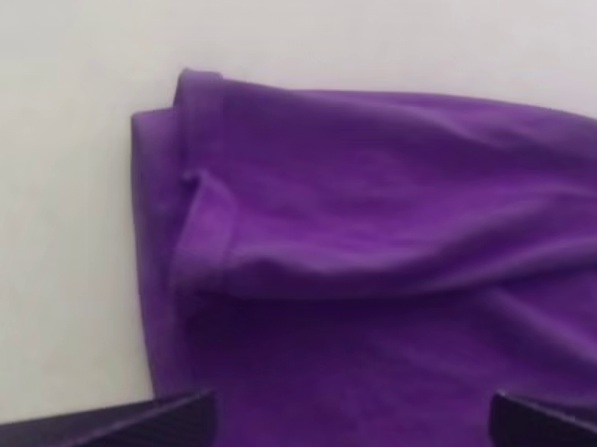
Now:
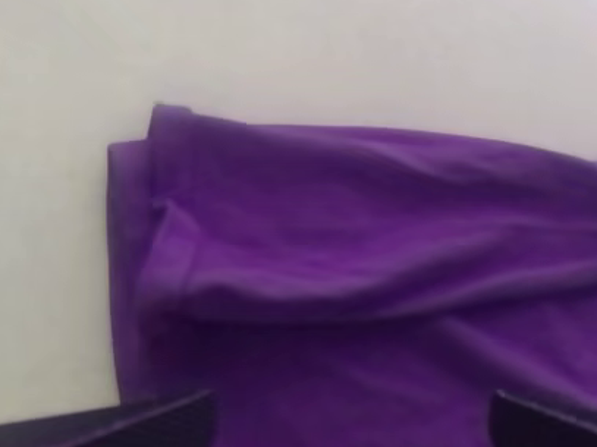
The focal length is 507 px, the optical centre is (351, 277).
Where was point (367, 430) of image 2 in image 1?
[412, 408]
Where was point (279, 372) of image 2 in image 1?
[320, 351]
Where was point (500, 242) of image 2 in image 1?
[543, 211]
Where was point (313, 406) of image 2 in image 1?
[356, 385]
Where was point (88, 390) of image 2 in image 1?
[116, 377]
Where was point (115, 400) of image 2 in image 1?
[144, 388]
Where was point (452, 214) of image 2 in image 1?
[494, 182]
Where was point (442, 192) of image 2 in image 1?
[483, 159]
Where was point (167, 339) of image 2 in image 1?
[202, 319]
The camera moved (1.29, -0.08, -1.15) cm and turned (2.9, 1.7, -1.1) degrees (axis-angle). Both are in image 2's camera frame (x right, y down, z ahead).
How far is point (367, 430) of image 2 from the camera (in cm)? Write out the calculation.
In image 1: (412, 408)
Lens distortion: small
With the camera's turn undone = (412, 408) rotated by (-2.9, -1.7, 1.1) degrees = (395, 436)
Parallax in x = 395 - 367 = 28 px
Pixels from centre = 395 - 351 = 44 px
Depth = (focal length * move right - pixels from centre * move ahead) / parallax = (507 * 1.29 - 44 * (-1.15)) / 28 = (654.03 - (-50.6)) / 28 = 704.63 / 28 = 25.2 cm
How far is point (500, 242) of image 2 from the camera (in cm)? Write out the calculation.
In image 1: (543, 211)
Lens distortion: too large to triangulate
Depth: about 27.2 cm
